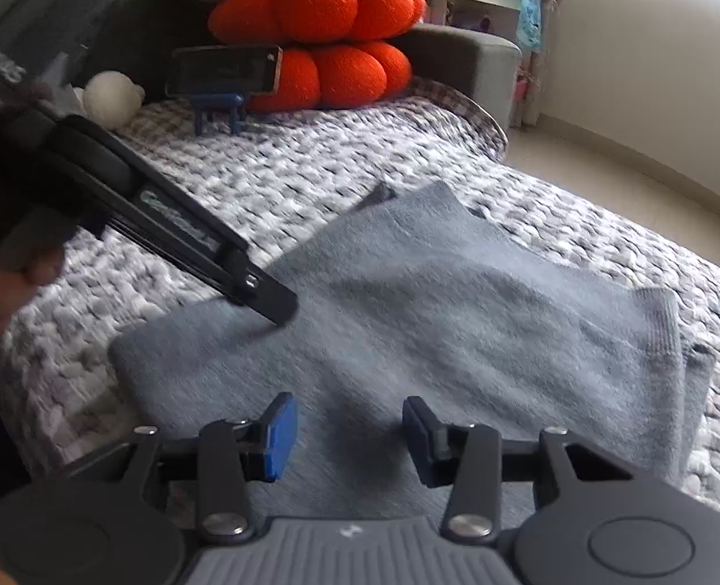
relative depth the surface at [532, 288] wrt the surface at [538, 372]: 4.3 cm.
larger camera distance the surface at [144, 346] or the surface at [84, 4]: The surface at [144, 346].
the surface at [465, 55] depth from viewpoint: 64.5 cm.
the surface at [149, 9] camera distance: 62.9 cm.
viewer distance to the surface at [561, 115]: 187.7 cm.
